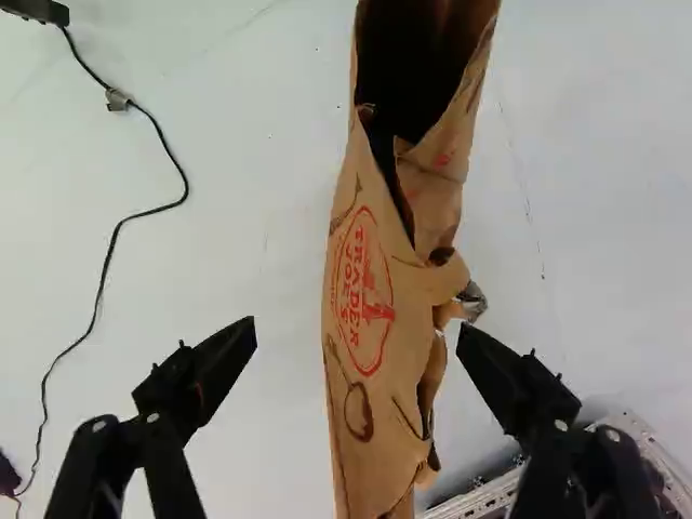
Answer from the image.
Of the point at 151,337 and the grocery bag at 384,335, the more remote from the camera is the point at 151,337.
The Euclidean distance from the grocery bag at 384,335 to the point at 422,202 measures 12.9 centimeters.
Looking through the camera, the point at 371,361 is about 25.3 centimeters away.
